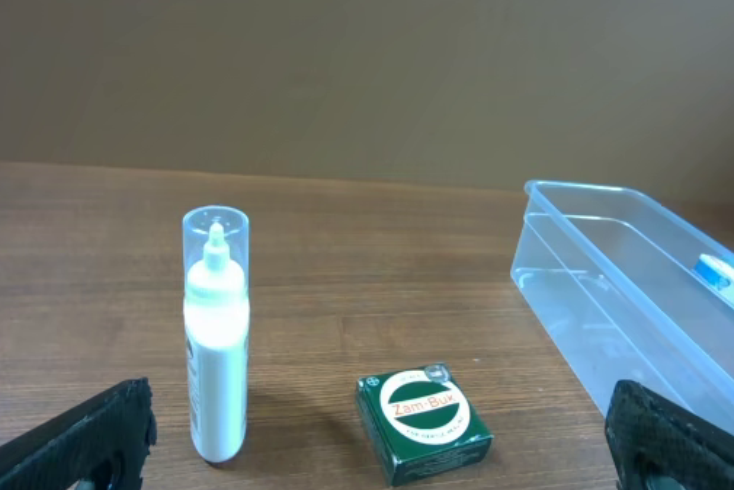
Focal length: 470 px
Which side of centre would the white calamine lotion bottle near 215,226 appear on in a copy of this photo wrongly mirrored left-to-right twice, left or right?
left
As the wrist camera sees it, which direction, left or right, takes the gripper away from contact with the white calamine lotion bottle near 215,226?
right
